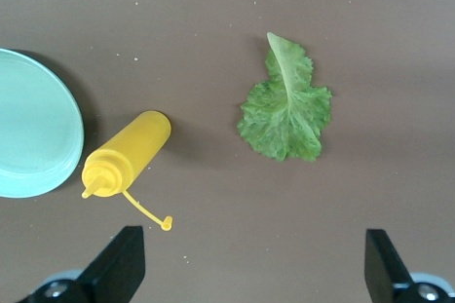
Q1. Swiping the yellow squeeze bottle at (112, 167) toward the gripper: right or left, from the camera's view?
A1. right

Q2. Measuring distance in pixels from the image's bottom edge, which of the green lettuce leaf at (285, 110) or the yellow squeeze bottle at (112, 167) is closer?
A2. the yellow squeeze bottle

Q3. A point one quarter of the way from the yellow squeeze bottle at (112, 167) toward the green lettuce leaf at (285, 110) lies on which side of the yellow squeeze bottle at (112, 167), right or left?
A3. right

